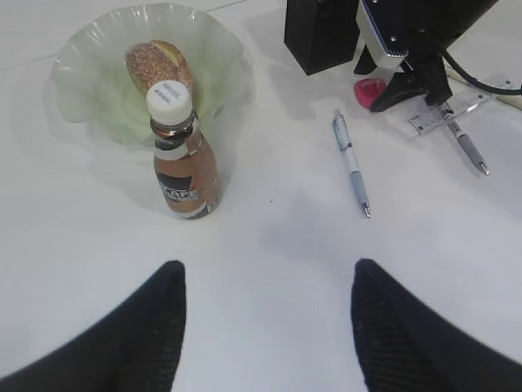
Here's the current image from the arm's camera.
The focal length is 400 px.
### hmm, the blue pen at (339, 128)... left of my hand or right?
right

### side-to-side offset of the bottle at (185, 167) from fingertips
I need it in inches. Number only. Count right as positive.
-2.7

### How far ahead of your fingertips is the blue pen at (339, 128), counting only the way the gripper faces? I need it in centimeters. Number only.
37.1

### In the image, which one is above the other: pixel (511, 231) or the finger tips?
pixel (511, 231)

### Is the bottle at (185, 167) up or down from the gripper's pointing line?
down

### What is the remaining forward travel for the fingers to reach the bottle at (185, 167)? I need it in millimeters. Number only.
226

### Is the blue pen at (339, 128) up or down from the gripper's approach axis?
down

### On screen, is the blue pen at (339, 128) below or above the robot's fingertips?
above

